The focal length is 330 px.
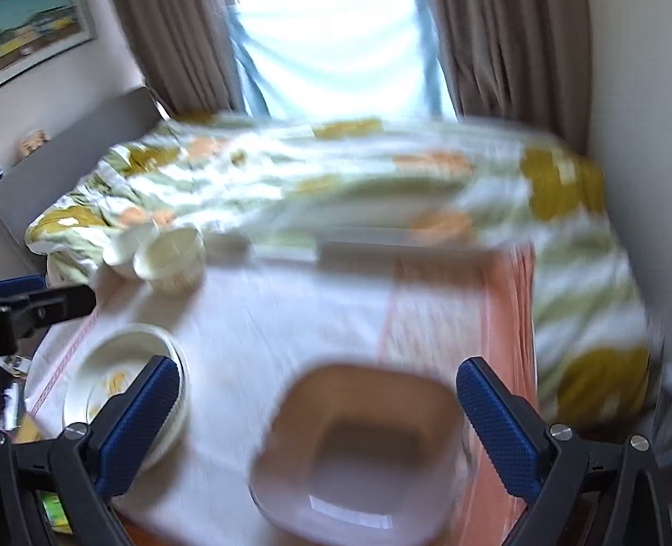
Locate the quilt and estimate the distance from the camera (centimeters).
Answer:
(369, 178), 73.8 centimeters

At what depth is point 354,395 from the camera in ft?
0.882

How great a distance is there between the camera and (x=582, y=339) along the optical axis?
441mm

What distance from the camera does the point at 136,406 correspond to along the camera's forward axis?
7.6cm

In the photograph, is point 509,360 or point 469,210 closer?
point 509,360

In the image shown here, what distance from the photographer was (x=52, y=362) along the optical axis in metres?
0.373

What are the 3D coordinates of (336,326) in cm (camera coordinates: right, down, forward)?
(0.1, 5.9, 36.3)

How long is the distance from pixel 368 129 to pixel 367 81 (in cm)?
45.1

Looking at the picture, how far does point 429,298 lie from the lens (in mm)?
367

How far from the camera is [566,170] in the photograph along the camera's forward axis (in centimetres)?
61.3

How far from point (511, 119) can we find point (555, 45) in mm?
374

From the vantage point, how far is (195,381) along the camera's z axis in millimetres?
335

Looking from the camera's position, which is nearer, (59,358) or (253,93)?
(59,358)

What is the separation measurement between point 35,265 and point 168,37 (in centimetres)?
124.7

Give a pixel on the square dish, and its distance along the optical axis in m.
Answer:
[358, 460], 0.254 m

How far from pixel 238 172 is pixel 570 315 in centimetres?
105.2

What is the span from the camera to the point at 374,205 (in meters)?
0.736

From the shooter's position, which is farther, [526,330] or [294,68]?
[294,68]

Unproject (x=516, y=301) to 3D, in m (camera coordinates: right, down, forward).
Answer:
(0.184, 0.030, 0.303)
